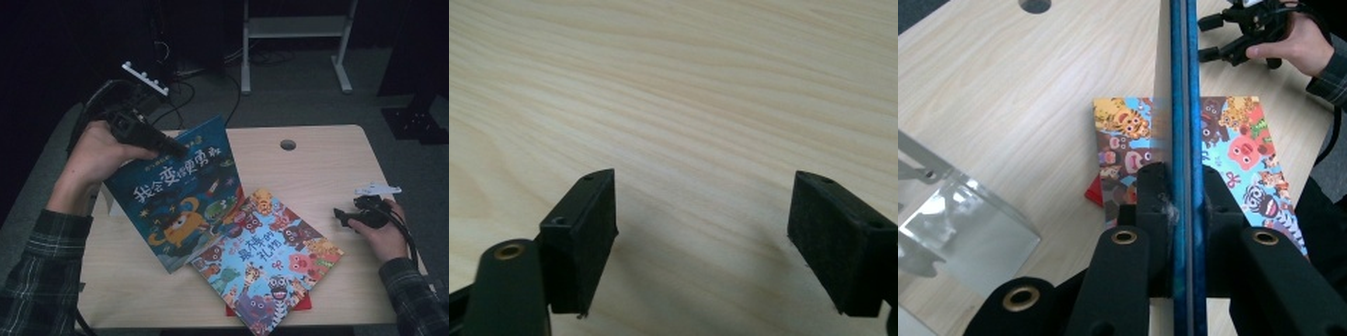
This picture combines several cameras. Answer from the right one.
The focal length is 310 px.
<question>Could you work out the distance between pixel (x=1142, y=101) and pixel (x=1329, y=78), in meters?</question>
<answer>0.275 m</answer>
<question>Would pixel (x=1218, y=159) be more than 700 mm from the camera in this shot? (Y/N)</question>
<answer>N</answer>
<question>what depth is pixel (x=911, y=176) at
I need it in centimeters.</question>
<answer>33.5 cm</answer>
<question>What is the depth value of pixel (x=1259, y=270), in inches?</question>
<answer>2.3 in</answer>
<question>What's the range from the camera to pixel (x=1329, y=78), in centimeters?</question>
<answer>42.4 cm</answer>
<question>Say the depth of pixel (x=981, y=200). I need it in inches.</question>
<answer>15.3 in</answer>
